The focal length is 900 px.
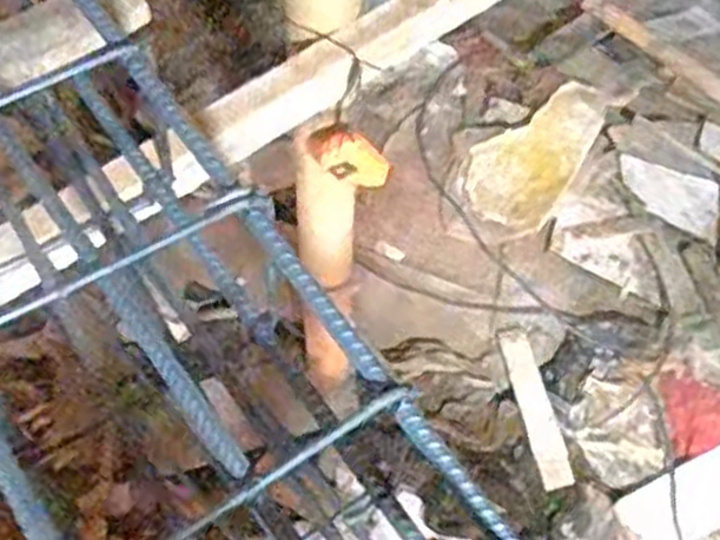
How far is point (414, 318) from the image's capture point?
1499 mm

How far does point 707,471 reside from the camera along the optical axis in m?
1.339

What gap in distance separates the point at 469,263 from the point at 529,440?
12.16 inches

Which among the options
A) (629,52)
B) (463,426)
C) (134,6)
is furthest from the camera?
(629,52)

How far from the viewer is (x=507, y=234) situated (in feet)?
4.909

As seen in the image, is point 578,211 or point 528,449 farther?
point 578,211

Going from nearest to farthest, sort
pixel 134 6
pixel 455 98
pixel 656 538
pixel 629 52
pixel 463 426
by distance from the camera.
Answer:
pixel 134 6
pixel 656 538
pixel 463 426
pixel 455 98
pixel 629 52

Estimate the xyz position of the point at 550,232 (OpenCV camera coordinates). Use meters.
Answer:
(0.315, -0.061, 1.481)

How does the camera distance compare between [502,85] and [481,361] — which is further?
[502,85]

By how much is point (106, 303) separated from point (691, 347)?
1063 mm

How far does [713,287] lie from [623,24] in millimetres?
618

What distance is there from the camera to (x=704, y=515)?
51.32 inches

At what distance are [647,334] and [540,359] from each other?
17.7 cm

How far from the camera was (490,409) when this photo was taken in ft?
4.648

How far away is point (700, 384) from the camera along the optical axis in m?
1.398

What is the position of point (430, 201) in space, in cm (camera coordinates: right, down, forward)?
(12.1, -11.8, 153.6)

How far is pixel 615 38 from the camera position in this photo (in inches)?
71.83

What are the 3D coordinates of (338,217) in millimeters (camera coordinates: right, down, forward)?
(-25, -62, 1064)

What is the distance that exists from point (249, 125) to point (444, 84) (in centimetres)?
90.5

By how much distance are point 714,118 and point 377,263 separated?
2.506 feet

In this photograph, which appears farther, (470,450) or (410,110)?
(410,110)

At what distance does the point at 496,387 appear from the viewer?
1.427 metres

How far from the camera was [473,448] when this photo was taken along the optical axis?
1406 millimetres
